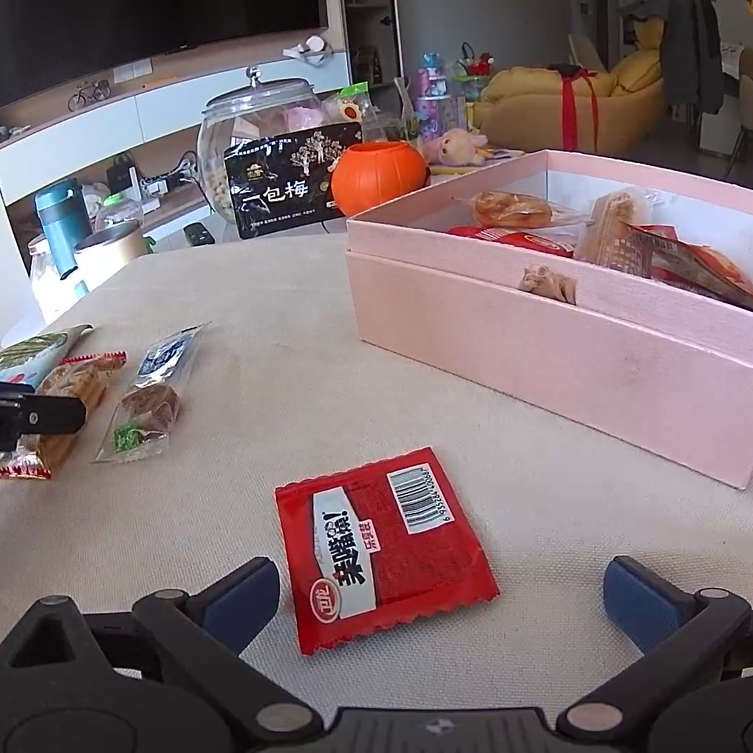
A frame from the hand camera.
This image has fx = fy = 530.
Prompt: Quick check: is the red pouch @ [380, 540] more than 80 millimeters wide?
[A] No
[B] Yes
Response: A

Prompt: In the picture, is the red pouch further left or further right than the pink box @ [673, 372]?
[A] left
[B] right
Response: A

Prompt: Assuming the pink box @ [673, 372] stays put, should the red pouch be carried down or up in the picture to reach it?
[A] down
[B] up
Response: B

